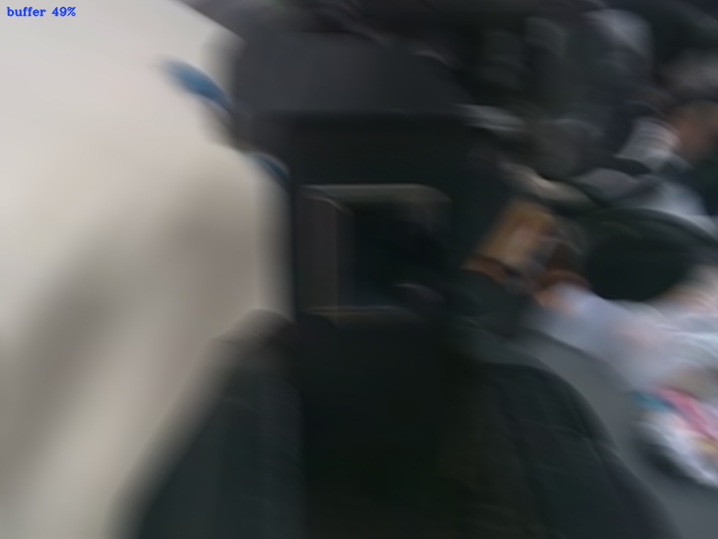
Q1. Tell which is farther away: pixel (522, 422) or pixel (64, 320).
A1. pixel (64, 320)

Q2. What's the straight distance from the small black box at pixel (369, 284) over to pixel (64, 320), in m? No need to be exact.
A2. 0.19

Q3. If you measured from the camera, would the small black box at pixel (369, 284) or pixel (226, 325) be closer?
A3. small black box at pixel (369, 284)

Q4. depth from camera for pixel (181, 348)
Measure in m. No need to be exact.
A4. 0.26

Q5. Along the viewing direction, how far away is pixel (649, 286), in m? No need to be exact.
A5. 0.35

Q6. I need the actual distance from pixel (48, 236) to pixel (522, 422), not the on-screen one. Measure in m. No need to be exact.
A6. 0.24

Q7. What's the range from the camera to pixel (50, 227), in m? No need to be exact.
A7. 0.27

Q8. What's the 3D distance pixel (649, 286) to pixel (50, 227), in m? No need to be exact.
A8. 0.27

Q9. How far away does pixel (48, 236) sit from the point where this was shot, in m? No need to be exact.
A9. 0.27

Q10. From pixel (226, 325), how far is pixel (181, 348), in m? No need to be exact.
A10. 0.03

